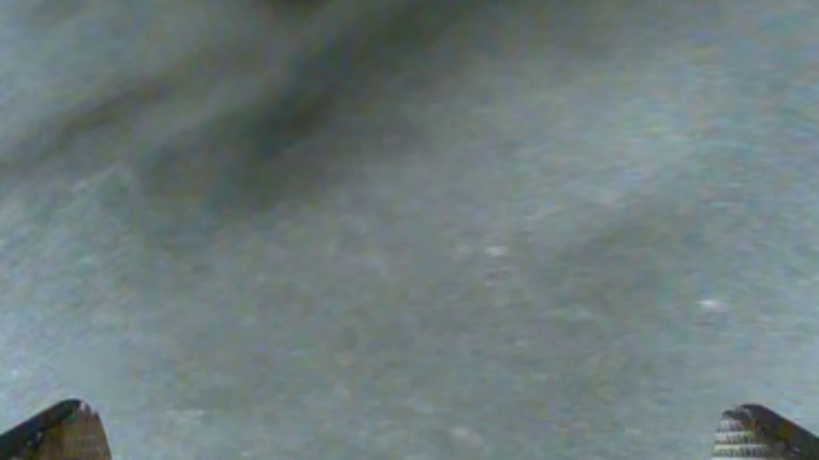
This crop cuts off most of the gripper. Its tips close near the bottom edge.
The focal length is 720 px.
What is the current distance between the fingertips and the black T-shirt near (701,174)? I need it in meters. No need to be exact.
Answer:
About 0.08 m straight-line.
